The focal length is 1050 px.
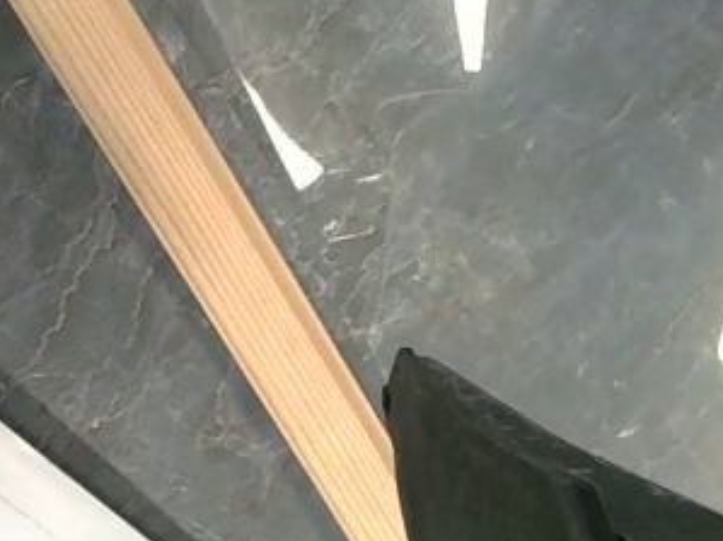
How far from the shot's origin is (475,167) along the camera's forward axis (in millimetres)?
242

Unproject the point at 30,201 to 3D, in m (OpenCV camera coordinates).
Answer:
(-0.070, -0.014, 0.212)

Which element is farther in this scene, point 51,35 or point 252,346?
point 252,346

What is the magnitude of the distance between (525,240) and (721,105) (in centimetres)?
5.4

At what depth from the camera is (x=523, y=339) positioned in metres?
0.259

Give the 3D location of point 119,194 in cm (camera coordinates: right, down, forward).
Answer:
(-5.2, -1.6, 21.8)

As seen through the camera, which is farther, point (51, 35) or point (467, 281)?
point (467, 281)

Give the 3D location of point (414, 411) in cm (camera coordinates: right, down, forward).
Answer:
(0.6, 1.9, 14.2)

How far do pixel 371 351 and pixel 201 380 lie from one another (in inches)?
1.57

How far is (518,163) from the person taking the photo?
24.5 centimetres

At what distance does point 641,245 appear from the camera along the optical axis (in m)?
0.261

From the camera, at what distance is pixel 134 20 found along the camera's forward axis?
0.663 ft

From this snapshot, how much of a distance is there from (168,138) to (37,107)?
2.8 centimetres

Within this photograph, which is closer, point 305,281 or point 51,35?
point 51,35

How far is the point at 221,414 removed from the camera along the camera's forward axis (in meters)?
0.239

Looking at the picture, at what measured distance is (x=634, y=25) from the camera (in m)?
0.245

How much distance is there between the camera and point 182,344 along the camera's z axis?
232 mm

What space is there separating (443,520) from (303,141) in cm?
11.6

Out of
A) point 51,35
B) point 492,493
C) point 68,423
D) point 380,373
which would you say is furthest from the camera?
point 380,373

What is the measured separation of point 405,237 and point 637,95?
6.1 centimetres

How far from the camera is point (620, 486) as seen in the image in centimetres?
10.4

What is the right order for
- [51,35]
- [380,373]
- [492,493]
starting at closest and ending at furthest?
[492,493] < [51,35] < [380,373]
